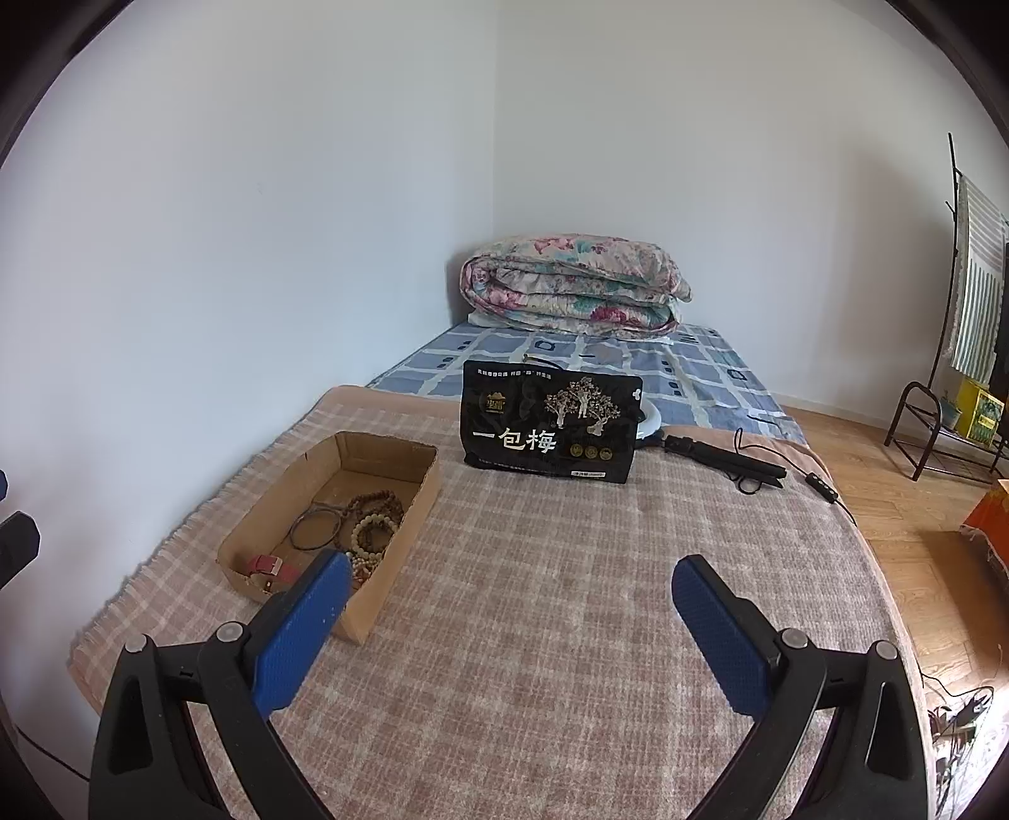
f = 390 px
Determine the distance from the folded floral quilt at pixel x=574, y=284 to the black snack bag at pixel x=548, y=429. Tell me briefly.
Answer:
roughly 0.812 m
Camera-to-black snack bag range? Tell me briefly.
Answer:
Around 0.512 m.
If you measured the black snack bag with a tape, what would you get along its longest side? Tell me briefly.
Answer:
Best guess, 0.237 m.
